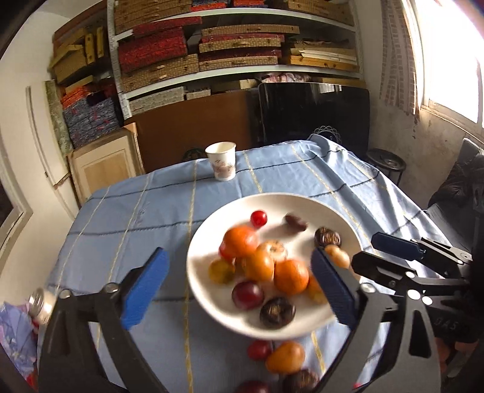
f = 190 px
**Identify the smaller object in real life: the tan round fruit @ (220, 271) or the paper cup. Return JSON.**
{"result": "tan round fruit"}

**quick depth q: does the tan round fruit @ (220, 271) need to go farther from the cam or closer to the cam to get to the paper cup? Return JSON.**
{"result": "farther"}

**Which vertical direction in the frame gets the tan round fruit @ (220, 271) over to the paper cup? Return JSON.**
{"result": "up"}

